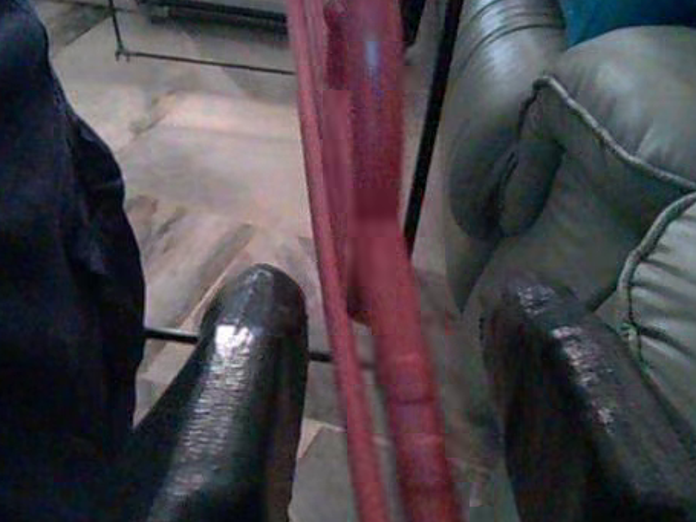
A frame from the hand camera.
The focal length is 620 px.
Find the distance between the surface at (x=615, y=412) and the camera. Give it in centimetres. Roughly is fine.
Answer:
6
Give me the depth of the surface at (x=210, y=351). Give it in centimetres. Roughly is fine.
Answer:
7
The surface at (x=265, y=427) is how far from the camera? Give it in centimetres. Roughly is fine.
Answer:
6
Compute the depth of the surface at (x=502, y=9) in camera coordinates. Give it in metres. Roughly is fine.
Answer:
0.69
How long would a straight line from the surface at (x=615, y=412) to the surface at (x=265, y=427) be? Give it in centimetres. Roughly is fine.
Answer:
4
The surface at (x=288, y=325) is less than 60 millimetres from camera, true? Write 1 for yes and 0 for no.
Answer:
0
